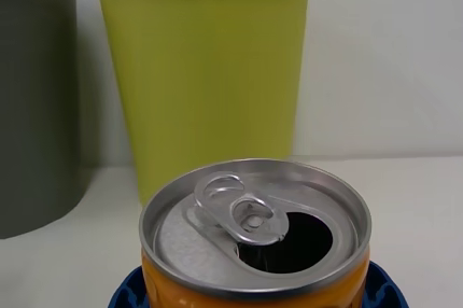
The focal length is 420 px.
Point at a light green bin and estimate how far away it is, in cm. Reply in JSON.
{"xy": [187, 79], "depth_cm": 34.3}
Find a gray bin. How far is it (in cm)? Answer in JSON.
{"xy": [38, 40], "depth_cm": 36.8}
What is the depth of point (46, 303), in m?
0.32
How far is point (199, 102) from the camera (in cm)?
35.2
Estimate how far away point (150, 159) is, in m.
0.39
